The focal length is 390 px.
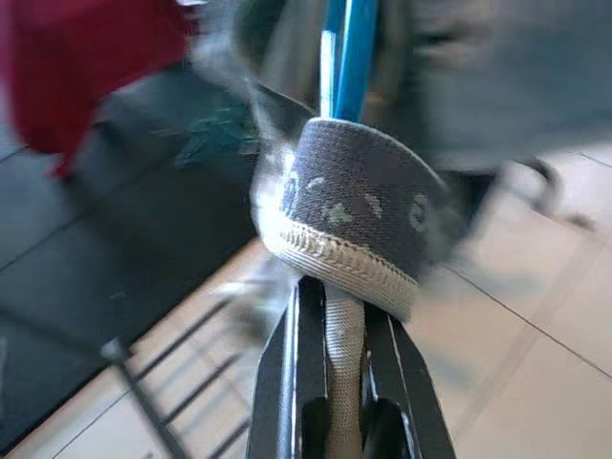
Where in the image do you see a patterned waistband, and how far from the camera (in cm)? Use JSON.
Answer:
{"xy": [359, 205], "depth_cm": 8.0}

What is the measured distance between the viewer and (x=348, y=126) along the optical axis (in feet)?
0.264

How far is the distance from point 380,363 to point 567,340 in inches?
35.91

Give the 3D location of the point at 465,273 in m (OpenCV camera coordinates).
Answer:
(0.355, 0.100, 0.900)

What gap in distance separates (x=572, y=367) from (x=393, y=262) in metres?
0.896

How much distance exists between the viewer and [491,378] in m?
0.781

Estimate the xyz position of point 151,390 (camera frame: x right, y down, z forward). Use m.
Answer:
(-0.344, 0.348, 0.842)

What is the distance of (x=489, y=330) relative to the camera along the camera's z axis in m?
0.828

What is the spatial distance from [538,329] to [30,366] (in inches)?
45.01

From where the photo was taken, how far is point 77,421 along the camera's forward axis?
84.4cm

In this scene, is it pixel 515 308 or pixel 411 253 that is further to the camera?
pixel 515 308

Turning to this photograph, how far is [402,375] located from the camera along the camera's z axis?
71 millimetres

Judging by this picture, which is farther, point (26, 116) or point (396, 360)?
point (26, 116)

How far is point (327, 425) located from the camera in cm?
6.9

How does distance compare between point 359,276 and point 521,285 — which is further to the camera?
point 521,285

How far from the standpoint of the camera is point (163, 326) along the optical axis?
920 mm

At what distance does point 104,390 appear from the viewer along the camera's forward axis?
869mm

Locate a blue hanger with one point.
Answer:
[349,57]
